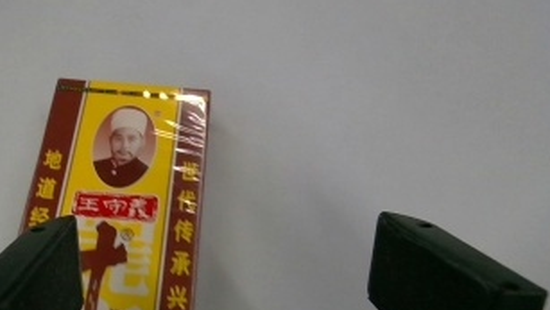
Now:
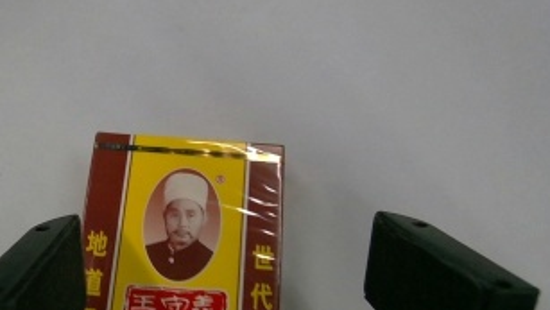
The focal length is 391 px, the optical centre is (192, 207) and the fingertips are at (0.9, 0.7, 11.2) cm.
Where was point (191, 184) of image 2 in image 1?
[134, 116]
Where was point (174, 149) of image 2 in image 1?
[121, 91]
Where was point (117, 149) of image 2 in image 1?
[74, 91]
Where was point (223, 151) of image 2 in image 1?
[160, 93]
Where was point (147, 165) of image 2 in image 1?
[98, 103]
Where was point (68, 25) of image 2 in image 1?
[44, 12]
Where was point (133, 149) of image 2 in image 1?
[87, 91]
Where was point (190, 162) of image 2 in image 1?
[134, 101]
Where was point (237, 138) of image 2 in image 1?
[173, 85]
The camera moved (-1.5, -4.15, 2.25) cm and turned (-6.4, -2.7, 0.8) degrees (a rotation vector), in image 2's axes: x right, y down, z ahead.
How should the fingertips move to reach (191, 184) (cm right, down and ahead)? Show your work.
Match in image 1: (134, 116)
Lens distortion: small
Corrected for the turn = (134, 116) rotated by (6.4, 2.7, -0.8) degrees = (150, 70)
Shift in y = 70 - 184 = -114 px
Pixels from centre = 70 - 207 = -137 px
Depth = (focal length × move down - pixels from centre × move ahead) / shift = (391 × (-4.15) - (-137) × 2.25) / (-114) = (-1622.65 - (-308.25)) / (-114) = -1314.4 / (-114) = 11.5 cm
Right of the camera = (x - centre x) × depth / focal length = (191 - 192) × 11.5 / 391 = 0.0 cm
Down from the camera = (y - centre y) × depth / focal length = (184 - 207) × 11.5 / 391 = -0.7 cm
From the fingertips = (right, down, depth) - fingertips = (0.0, -0.7, 11.5) - (0.9, 0.7, 11.2) = (-0.9, -1.4, 0.3) cm
Would the fingertips close on that exact spot? maybe
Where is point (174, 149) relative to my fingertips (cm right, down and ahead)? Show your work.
Match in image 1: (121, 91)
Lens distortion: small
Corrected for the turn = (121, 91) rotated by (6.4, 2.7, -0.8) degrees = (135, 44)
Shift in y = 44 - 149 = -105 px
Pixels from centre = 44 - 207 = -163 px
Depth = (focal length × move down - pixels from centre × move ahead) / shift = (391 × (-4.15) - (-163) × 2.25) / (-105) = (-1622.65 - (-366.75)) / (-105) = -1255.9 / (-105) = 12.0 cm
Right of the camera = (x - centre x) × depth / focal length = (174 - 192) × 12.0 / 391 = -0.6 cm
Down from the camera = (y - centre y) × depth / focal length = (149 - 207) × 12.0 / 391 = -1.8 cm
From the fingertips = (right, down, depth) - fingertips = (-0.6, -1.8, 12.0) - (0.9, 0.7, 11.2) = (-1.5, -2.5, 0.8) cm
Would the fingertips close on that exact spot? no
